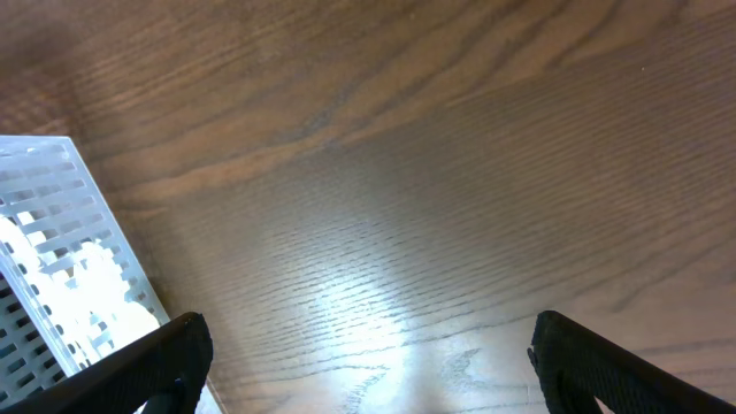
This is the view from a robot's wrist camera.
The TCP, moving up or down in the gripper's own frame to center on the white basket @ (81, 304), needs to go 8.6 cm down.
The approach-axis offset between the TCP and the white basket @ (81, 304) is 11.8 cm.
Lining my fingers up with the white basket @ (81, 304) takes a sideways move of 18.4 cm left.
